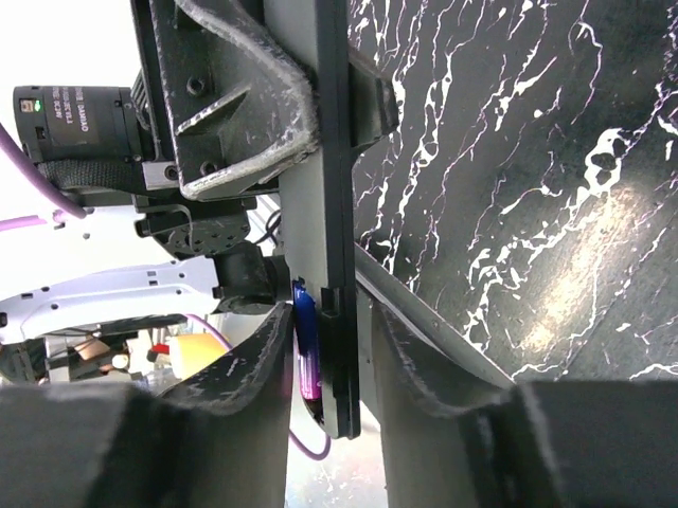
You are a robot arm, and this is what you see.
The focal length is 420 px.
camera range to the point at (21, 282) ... 29.6 cm
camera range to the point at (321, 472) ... 59.4 cm
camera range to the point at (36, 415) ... 3.3 cm
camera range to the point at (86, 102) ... 20.8 cm
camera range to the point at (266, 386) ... 8.2 cm
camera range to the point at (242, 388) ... 7.4 cm
